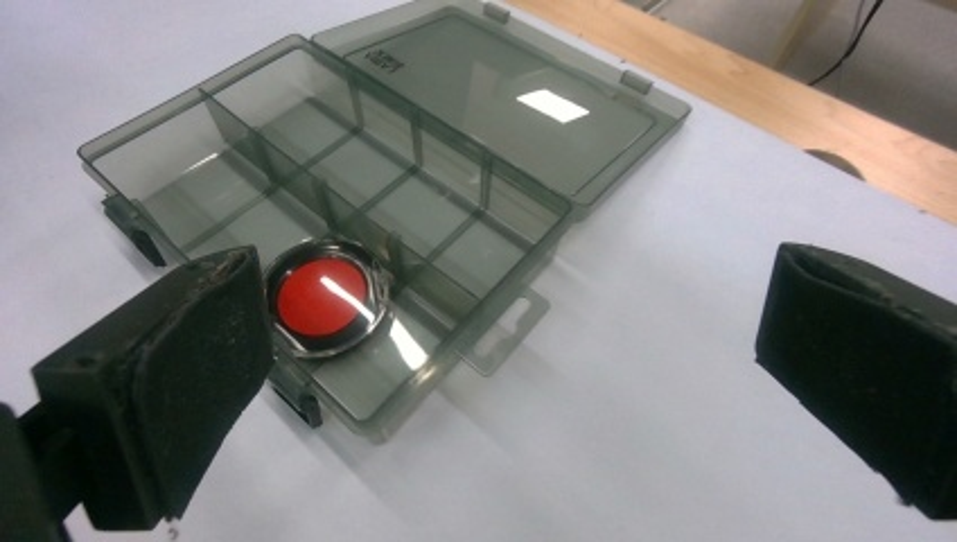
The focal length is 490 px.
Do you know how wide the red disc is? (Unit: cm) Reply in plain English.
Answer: From the image, the width of the red disc is estimated at 4.1 centimeters.
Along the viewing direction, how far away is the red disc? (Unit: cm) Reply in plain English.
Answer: The red disc lies at roughly 22.5 centimeters from the camera.
